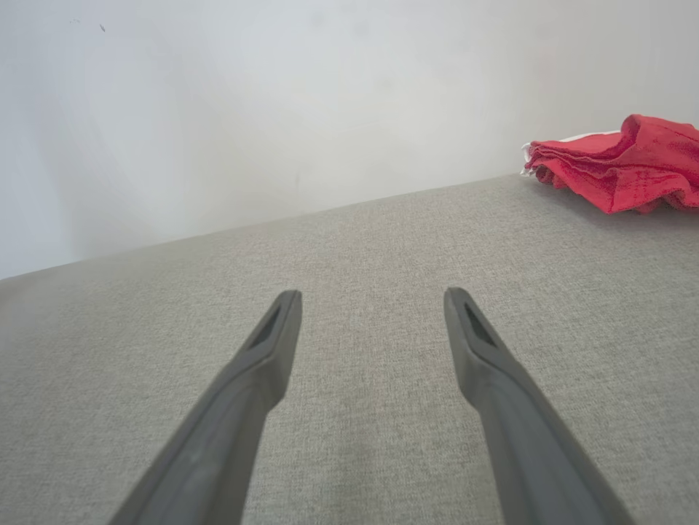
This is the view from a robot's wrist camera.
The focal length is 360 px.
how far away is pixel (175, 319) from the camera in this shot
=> Pixel (175, 319) sits about 27.3 cm away.
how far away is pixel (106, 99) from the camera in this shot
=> Pixel (106, 99) sits about 54.1 cm away.
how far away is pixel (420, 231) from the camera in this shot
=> Pixel (420, 231) sits about 30.5 cm away.
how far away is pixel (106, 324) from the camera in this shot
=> Pixel (106, 324) sits about 28.9 cm away.
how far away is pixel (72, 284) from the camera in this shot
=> Pixel (72, 284) sits about 37.7 cm away.
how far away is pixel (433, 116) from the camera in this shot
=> Pixel (433, 116) sits about 51.3 cm away.
